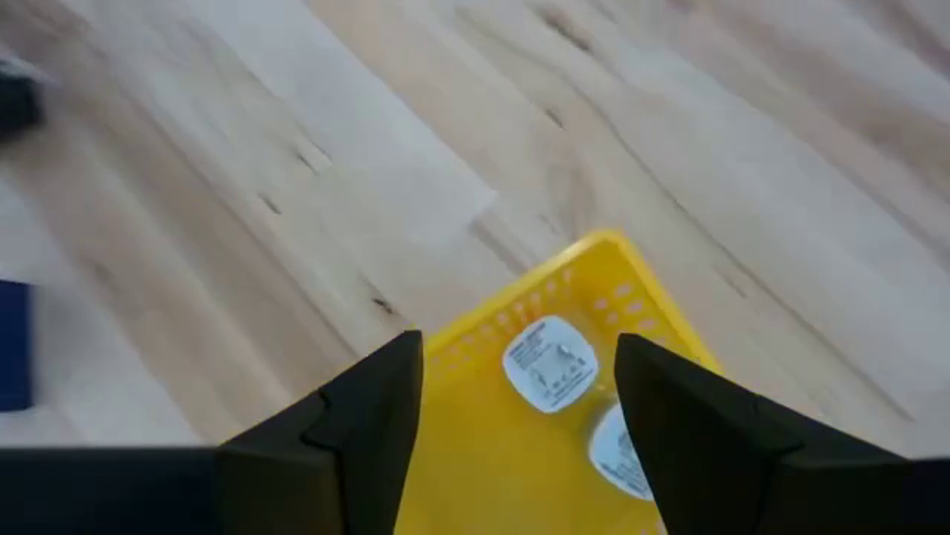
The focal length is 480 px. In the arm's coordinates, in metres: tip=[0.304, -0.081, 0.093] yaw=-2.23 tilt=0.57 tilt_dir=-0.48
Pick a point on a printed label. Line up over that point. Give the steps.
Printed label: at (552, 366)
Going straight down, the gripper lands at: (525, 359)
Error right in the image ≈ 0.010 m
Error up in the image ≈ -0.003 m
Image right, in the arm's axes = (cos(yaw), sin(yaw)) = (cos(-2.23), sin(-2.23)) = (-0.612, -0.790)
Image up, in the arm's axes = (-sin(yaw), cos(yaw)) = (0.790, -0.612)
Move = error right × image right + error up × image up = 0.010 × (-0.612, -0.790) + (-0.003) × (0.790, -0.612) = (-0.008, -0.006) m
New position = tip + move = (0.304, -0.081) + (-0.008, -0.006) = (0.296, -0.087) m
Length of the move = √((-0.008)² + (-0.006)²) = 0.010 m
Lined up already (within 0.02 m)? 0.010 < 0.02, so yes
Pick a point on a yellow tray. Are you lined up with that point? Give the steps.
Yellow tray: at (502, 477)
Going straight down, the gripper lands at: (525, 359)
Error right in the image ≈ -0.010 m
Error up in the image ≈ -0.049 m
Image right, in the arm's axes = (cos(yaw), sin(yaw)) = (cos(-2.23), sin(-2.23)) = (-0.612, -0.790)
Image up, in the arm's axes = (-sin(yaw), cos(yaw)) = (0.790, -0.612)
Move = error right × image right + error up × image up = -0.010 × (-0.612, -0.790) + (-0.049) × (0.790, -0.612) = (-0.033, 0.038) m
New position = tip + move = (0.304, -0.081) + (-0.033, 0.038) = (0.271, -0.043) m
Length of the move = √((-0.033)² + 0.038²) = 0.050 m
Lined up (within 0.02 m)? 0.050 ≥ 0.02, so no
